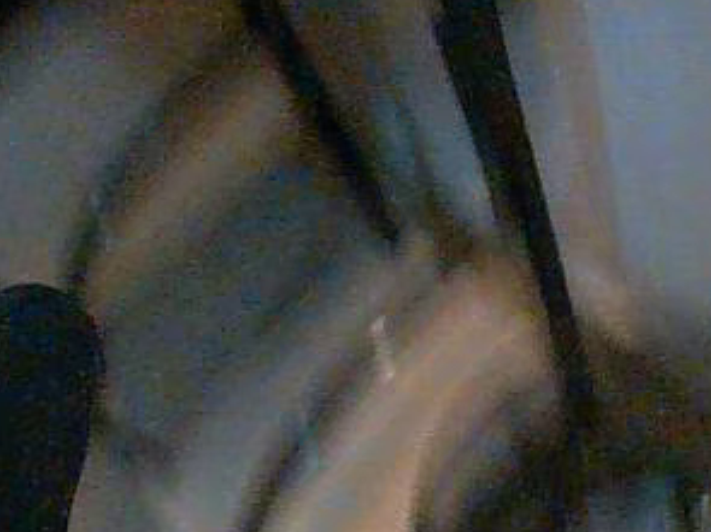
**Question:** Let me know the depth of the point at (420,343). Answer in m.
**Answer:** About 0.838 m from the camera.

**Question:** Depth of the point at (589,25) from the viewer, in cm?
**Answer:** I'd say 46.8 cm.

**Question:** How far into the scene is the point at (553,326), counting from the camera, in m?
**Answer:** Roughly 0.589 m.

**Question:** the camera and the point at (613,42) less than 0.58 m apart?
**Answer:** yes

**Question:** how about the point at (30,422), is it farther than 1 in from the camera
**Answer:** yes

